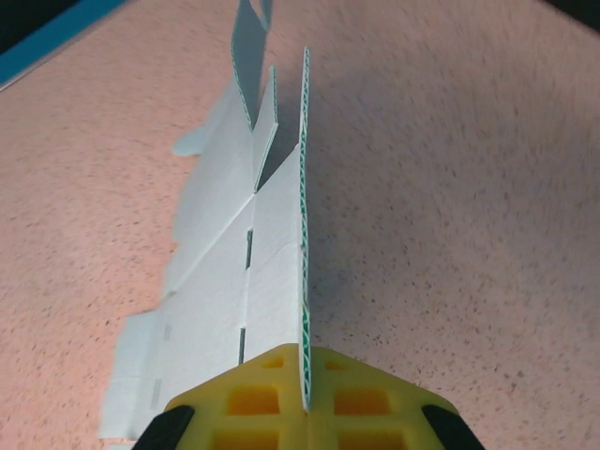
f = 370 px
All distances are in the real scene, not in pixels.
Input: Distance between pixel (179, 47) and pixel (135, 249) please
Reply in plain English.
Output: approx 25 centimeters
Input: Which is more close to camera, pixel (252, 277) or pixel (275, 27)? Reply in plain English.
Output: Pixel (252, 277), I think.
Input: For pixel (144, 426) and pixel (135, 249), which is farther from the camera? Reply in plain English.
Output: That's pixel (135, 249).
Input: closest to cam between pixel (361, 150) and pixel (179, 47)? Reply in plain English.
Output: pixel (361, 150)
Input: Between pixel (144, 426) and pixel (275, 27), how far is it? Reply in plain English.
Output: Roughly 41 centimeters.
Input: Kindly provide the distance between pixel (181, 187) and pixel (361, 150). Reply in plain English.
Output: ~18 centimeters
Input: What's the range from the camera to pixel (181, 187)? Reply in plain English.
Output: About 36 centimeters.
